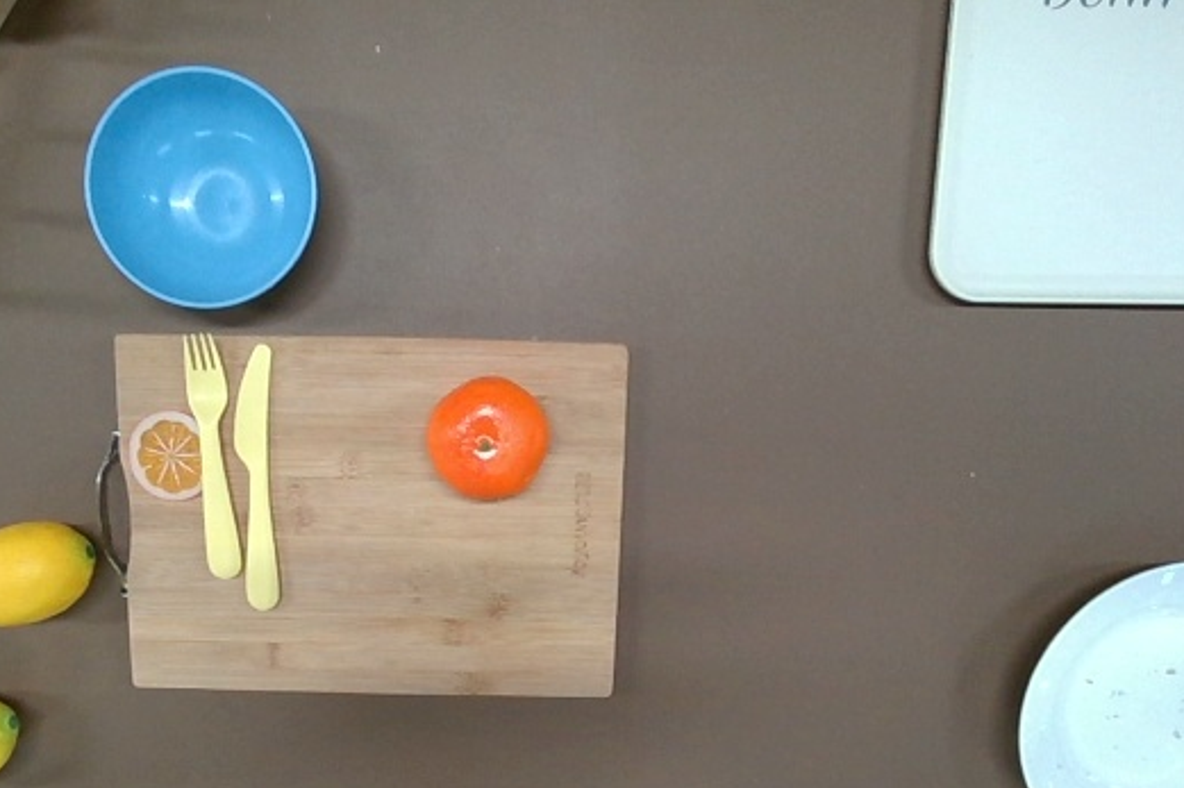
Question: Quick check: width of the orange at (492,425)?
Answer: 0.072m

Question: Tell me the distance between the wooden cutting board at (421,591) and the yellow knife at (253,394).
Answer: 0.168m

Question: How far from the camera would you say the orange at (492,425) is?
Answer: 0.517m

